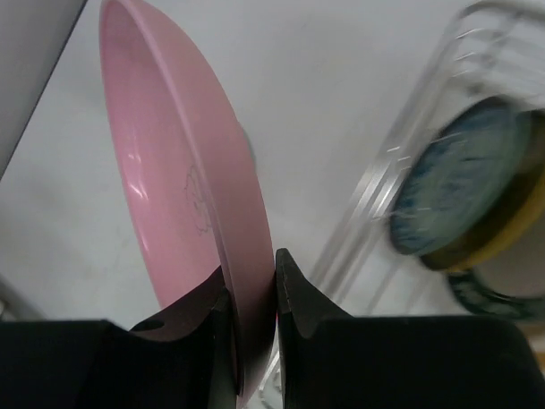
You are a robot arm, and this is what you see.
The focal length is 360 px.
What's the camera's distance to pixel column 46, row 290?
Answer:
52.1cm
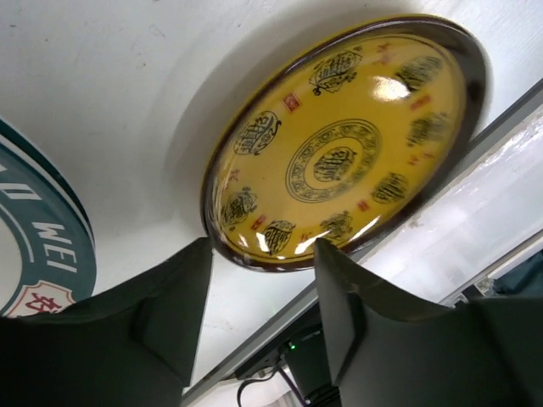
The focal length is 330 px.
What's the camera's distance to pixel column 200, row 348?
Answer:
30.2cm
